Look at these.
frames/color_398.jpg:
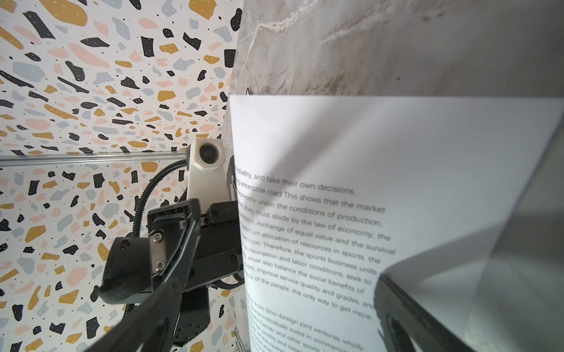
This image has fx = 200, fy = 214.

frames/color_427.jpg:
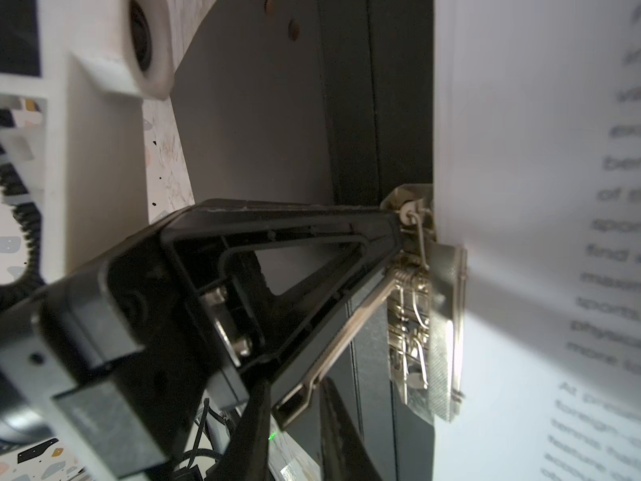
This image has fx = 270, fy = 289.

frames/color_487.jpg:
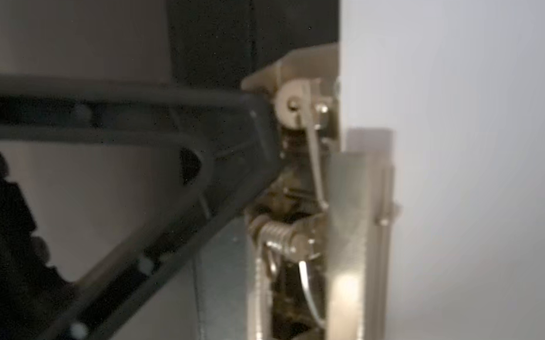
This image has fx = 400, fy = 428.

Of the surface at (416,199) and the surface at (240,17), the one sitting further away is the surface at (240,17).
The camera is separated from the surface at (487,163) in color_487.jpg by 5.6 cm.
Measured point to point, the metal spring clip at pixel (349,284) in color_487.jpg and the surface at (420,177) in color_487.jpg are 2.1 cm apart.
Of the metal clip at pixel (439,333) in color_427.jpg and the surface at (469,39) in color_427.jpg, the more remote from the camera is the metal clip at pixel (439,333) in color_427.jpg.
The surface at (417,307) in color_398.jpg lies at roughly 7.2 cm from the camera.
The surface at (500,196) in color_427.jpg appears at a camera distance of 8.2 cm.
